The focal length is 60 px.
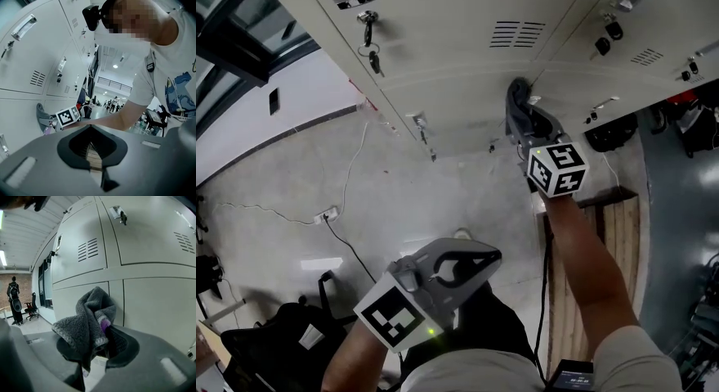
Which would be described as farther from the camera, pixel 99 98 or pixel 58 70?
pixel 99 98

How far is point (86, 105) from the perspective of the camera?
1.974m

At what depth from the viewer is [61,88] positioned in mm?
369

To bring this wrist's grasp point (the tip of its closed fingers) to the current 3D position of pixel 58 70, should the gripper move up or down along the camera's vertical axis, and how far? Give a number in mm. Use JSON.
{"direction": "up", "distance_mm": 220}

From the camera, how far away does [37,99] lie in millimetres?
192

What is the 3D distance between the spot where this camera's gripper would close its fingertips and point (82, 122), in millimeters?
153

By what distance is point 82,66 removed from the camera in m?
0.602

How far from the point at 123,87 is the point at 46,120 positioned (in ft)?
24.093

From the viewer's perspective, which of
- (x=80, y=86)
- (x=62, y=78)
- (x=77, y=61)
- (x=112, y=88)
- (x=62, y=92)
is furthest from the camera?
(x=112, y=88)

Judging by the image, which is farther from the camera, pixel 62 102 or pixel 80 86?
pixel 80 86

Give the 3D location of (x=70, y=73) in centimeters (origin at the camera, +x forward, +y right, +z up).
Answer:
(42.9, -22.2, 20.5)

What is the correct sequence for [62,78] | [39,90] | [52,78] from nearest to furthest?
1. [39,90]
2. [52,78]
3. [62,78]

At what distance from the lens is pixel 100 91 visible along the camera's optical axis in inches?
255.13

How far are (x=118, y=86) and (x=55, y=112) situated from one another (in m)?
6.914

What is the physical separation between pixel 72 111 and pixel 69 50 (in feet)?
1.314

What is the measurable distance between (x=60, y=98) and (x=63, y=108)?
137mm

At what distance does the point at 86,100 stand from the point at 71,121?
3.802ft

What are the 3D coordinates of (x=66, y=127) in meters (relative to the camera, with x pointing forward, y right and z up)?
(0.204, -0.130, -0.124)

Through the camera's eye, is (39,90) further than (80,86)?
No

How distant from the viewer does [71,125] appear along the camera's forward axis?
0.216 metres

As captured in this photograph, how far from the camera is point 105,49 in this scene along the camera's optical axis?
389.9cm

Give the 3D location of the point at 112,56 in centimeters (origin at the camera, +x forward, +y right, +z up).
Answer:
(461.1, 142.5, 374.1)

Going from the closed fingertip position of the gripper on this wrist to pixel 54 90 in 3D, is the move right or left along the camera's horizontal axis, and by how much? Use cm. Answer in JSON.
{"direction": "left", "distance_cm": 26.6}

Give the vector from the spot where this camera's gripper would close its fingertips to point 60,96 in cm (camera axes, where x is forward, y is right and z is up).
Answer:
(27.7, -27.9, 6.2)

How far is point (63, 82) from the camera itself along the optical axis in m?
0.366

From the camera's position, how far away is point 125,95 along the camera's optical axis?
672.1 cm

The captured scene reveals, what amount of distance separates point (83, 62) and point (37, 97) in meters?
0.575
